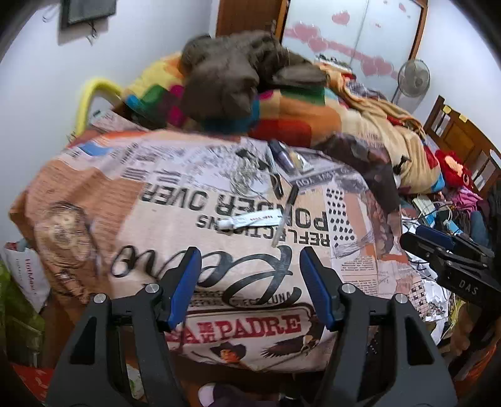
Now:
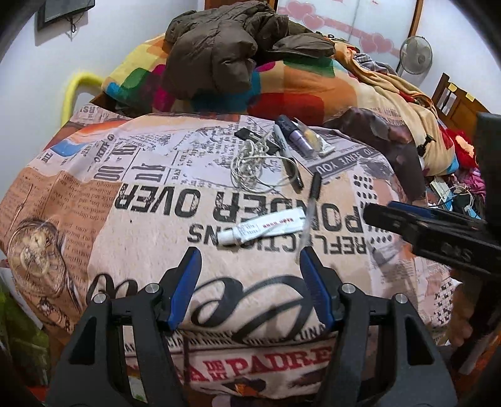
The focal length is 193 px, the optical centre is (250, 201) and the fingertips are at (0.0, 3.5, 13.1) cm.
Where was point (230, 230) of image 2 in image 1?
[226, 220]
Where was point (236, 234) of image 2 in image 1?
[231, 222]
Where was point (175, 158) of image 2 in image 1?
[189, 168]
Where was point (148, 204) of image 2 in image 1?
[168, 200]
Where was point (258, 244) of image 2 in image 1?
[245, 231]
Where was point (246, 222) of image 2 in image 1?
[238, 216]
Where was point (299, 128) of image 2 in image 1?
[285, 151]
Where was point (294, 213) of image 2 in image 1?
[273, 212]
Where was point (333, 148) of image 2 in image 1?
[312, 167]
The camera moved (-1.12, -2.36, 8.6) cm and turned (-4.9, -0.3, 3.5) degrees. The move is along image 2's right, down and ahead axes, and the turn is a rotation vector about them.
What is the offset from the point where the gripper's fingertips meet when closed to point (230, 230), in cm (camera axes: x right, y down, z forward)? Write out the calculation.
In image 1: (226, 220)
Lens distortion: small
With the camera's turn undone = (226, 220) rotated by (4.9, 0.3, -3.5) degrees = (228, 205)
Shift in y = 205 - 230 = -25 px
Pixels from centre = 205 - 201 = 4 px
Depth = (focal length × move down - pixels from centre × move ahead) / shift = (193 × (-2.36) - 4 × 8.6) / (-25) = (-455.48 - 34.4) / (-25) = -489.88 / (-25) = 19.6 cm
Right of the camera = (x - centre x) × depth / focal length = (230 - 250) × 19.6 / 193 = -2.0 cm
Down from the camera = (y - centre y) × depth / focal length = (230 - 201) × 19.6 / 193 = 2.9 cm
Offset = (right, down, depth) - fingertips = (-2.0, 2.9, 19.6) - (0.0, 3.5, 13.1) = (-2.0, -0.6, 6.5) cm
Between the fingers? no
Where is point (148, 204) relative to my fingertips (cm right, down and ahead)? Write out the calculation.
In image 1: (168, 200)
Lens distortion: too large to triangulate
Depth by eye ≈ 21.0 cm
Right of the camera ≈ -12.4 cm
Down from the camera ≈ 0.4 cm
Offset = (right, down, depth) - fingertips = (-12.4, 0.4, 21.0) - (0.0, 3.5, 13.1) = (-12.4, -3.1, 7.9) cm
Between the fingers? no
